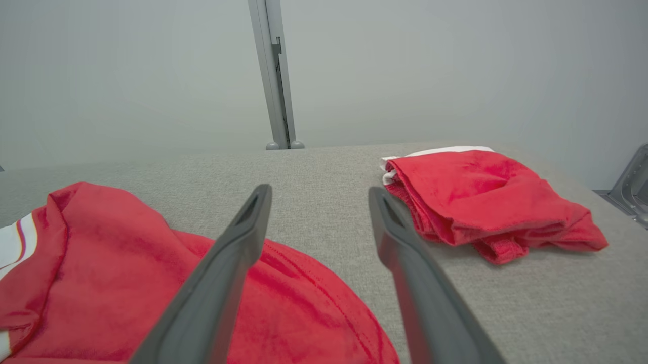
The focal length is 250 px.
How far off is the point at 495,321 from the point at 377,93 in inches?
21.98

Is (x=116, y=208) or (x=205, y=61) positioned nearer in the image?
(x=116, y=208)

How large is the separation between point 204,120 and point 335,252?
1.980 feet

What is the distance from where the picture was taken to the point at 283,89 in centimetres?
63.0

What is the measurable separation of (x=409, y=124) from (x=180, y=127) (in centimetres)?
62.2

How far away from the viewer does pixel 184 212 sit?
267 millimetres

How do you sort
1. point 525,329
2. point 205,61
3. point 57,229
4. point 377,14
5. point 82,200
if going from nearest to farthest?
point 525,329
point 57,229
point 82,200
point 377,14
point 205,61

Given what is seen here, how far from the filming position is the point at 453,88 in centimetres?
61.0

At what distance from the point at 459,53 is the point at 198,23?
59.8cm

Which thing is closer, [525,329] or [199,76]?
[525,329]

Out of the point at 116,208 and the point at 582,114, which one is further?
the point at 582,114

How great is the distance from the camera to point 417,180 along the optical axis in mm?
224

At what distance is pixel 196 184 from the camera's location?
31.5 centimetres

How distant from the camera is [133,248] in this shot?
0.21 m

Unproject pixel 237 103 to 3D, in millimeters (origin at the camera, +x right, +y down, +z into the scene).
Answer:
(-219, -197, 645)

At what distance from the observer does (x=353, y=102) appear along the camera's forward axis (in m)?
0.64

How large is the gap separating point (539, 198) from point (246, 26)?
61.0cm

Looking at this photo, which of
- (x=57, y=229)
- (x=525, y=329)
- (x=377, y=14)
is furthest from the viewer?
(x=377, y=14)

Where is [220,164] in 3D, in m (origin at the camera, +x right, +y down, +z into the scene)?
(-0.149, -0.023, 0.366)

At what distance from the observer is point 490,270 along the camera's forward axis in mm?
192

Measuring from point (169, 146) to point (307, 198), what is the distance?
61.6 centimetres

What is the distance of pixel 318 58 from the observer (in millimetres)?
583

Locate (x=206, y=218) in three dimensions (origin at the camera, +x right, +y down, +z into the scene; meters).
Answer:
(-0.119, 0.040, 0.255)
